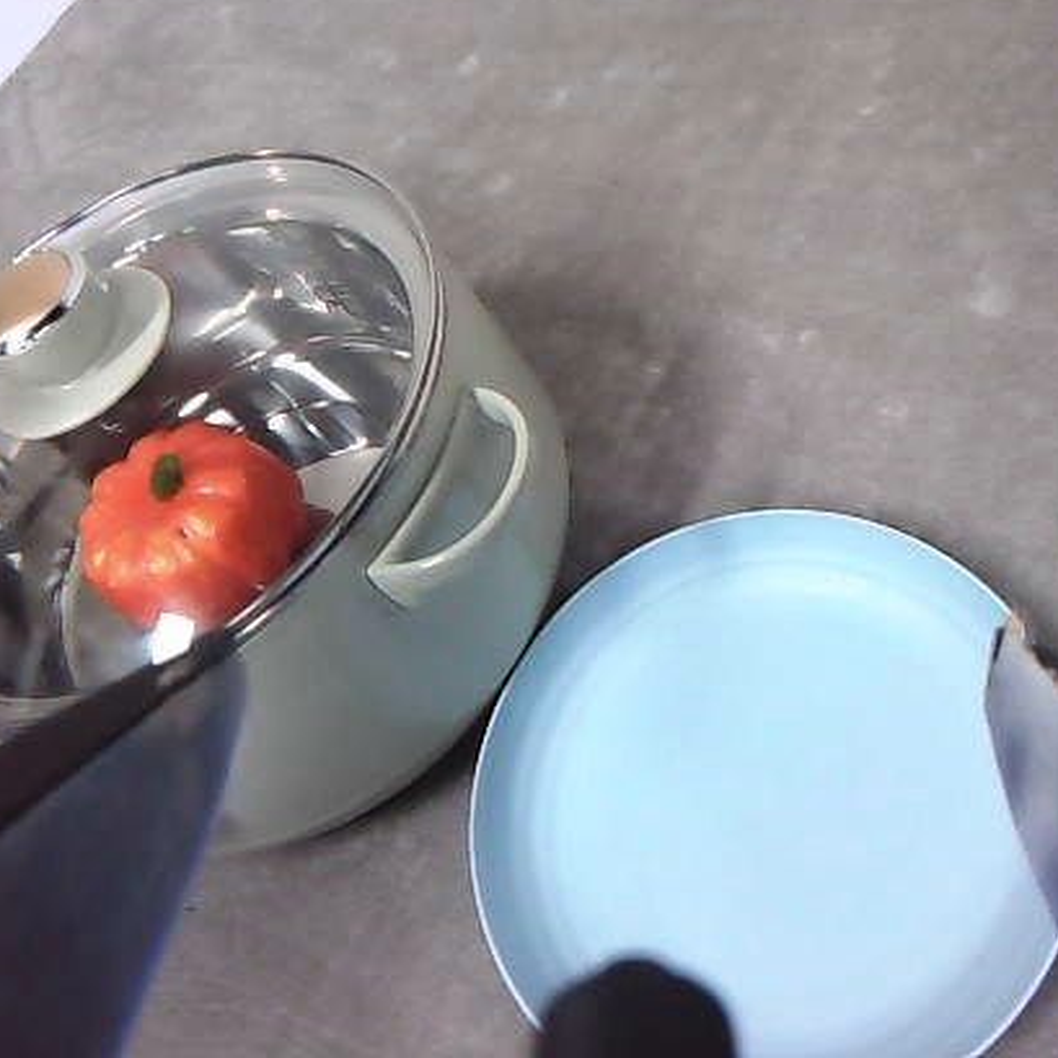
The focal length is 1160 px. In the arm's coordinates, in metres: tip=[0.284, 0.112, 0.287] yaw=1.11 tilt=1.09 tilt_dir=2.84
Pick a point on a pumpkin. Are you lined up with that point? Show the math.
Pumpkin: at (190, 523)
Where the gripper would land if lowered straight down: below the image
Offset right in the image: about -0.206 m
Offset up in the image: about 0.174 m
Image right, in the arm's axes = (cos(yaw), sin(yaw)) = (cos(1.11), sin(1.11)) = (0.445, 0.896)
Image up, in the arm's axes = (-sin(yaw), cos(yaw)) = (-0.896, 0.445)
Move = offset right * image right + offset up * image up = -0.206 * (0.445, 0.896) + 0.174 * (-0.896, 0.445) = (-0.248, -0.107) m
Target = tip + move = (0.284, 0.112) + (-0.248, -0.107) = (0.036, 0.005) m
Distance to move = sqrt((-0.248)^2 + (-0.107)^2) = 0.270 m
Lined up (within 0.02 m)? 0.270 >= 0.02, so no
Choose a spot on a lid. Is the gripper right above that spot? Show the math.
Lid: at (135, 425)
Where the gripper would land if lowered straight down: below the image
Offset right in the image: about -0.261 m
Offset up in the image: about 0.245 m
Image right, in the arm's axes = (cos(yaw), sin(yaw)) = (cos(1.11), sin(1.11)) = (0.445, 0.896)
Image up, in the arm's axes = (-sin(yaw), cos(yaw)) = (-0.896, 0.445)
Move = offset right * image right + offset up * image up = -0.261 * (0.445, 0.896) + 0.245 * (-0.896, 0.445) = (-0.336, -0.125) m
Target = tip + move = (0.284, 0.112) + (-0.336, -0.125) = (-0.052, -0.013) m
Distance to move = sqrt((-0.336)^2 + (-0.125)^2) = 0.358 m
Lined up (within 0.02 m)? 0.358 >= 0.02, so no
